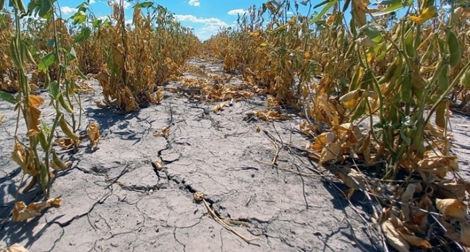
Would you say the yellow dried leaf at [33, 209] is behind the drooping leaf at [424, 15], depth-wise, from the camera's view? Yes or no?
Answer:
yes
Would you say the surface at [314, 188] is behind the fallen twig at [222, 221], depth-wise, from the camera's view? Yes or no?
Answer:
yes
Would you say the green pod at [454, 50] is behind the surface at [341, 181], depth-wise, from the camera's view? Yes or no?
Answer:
no
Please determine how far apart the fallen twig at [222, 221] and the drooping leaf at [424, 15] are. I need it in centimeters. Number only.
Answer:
37.3
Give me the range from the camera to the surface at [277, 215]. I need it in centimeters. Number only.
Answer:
47.3
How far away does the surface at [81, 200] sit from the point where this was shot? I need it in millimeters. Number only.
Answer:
493
